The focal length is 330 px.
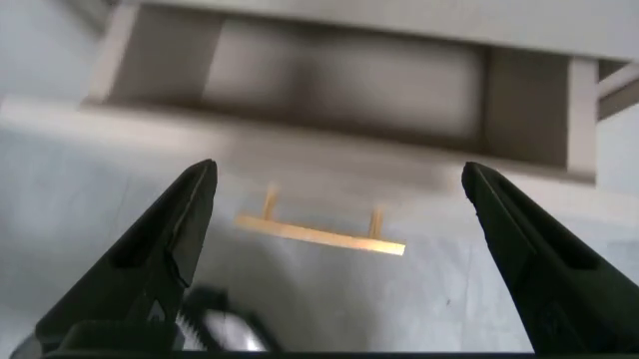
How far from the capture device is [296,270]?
691mm

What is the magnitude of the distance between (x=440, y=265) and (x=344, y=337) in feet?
0.807

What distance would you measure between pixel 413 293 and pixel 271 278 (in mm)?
297

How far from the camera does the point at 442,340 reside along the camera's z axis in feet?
2.089

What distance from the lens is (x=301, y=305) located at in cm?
68.0

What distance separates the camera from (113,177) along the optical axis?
74.5 cm

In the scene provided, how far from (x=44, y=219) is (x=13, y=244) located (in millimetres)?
87

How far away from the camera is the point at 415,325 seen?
647mm

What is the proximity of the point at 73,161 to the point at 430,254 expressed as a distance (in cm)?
83.9

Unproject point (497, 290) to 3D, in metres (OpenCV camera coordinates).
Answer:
(0.359, 0.223, 0.646)

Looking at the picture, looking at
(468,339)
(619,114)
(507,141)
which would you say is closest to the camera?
(619,114)

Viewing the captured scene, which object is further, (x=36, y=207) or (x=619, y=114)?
(x=36, y=207)

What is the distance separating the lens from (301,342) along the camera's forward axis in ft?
2.198

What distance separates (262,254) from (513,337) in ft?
1.731

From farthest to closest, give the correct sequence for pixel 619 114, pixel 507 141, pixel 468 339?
pixel 468 339
pixel 507 141
pixel 619 114

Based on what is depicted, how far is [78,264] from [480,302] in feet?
2.855

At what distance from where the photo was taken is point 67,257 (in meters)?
0.728

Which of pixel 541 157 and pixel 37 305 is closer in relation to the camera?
pixel 541 157

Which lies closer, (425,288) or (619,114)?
(619,114)

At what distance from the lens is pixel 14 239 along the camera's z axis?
74.1cm

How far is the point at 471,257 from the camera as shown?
0.666 metres

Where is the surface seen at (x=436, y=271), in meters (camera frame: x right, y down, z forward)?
(0.242, 0.189, 0.663)

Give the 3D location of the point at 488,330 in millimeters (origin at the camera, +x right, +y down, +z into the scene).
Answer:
(333, 296, 630)
